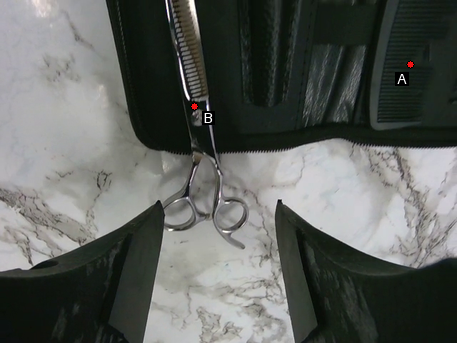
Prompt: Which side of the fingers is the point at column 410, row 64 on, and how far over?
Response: 10.0 cm right.

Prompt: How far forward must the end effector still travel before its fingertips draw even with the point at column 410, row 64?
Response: 5.4 cm.

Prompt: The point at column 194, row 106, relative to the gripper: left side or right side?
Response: Left.

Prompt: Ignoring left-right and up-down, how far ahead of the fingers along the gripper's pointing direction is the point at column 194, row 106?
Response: 3.1 cm.

